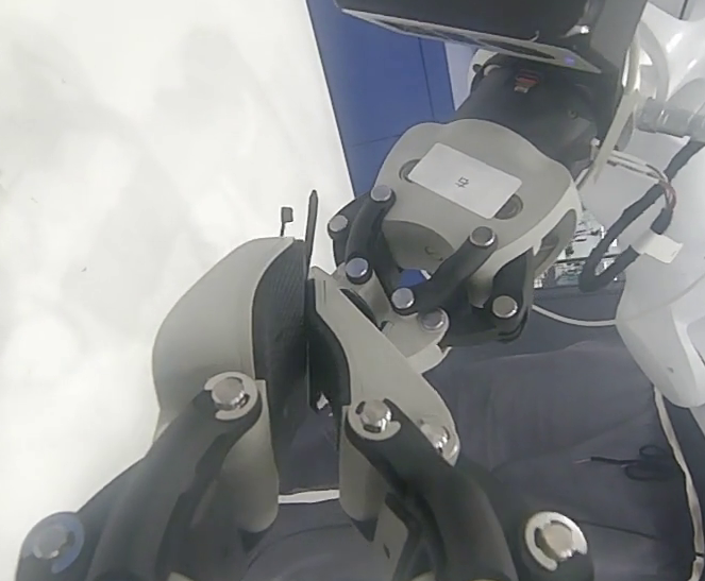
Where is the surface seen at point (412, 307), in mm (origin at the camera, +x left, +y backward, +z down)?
(-21, -179, 6)

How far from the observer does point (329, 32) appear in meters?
0.67

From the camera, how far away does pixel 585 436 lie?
0.71 m

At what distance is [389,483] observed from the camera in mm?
80

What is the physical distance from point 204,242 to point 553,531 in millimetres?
355

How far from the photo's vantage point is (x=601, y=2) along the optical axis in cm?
9.4

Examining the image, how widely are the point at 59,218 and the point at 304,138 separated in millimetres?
345

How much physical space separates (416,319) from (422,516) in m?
0.11

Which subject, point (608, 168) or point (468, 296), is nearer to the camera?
point (468, 296)

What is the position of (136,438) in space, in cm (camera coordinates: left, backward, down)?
(13.6, -31.0, 9.3)

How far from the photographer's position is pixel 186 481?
0.08 meters

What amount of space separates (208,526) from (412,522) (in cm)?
3.2

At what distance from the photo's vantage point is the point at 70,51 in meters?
0.29

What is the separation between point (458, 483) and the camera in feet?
0.25

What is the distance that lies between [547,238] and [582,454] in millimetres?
613

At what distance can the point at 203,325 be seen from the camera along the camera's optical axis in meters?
0.11

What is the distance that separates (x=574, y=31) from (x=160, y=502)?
0.354 feet

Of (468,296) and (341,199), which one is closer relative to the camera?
(468,296)

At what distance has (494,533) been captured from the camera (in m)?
0.07

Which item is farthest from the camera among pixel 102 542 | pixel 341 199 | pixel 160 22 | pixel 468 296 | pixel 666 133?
pixel 341 199

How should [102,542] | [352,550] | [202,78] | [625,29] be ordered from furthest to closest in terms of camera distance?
1. [352,550]
2. [202,78]
3. [625,29]
4. [102,542]

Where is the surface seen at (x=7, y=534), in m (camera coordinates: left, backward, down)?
(0.167, -0.229, 0.119)

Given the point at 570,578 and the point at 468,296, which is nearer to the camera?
the point at 570,578
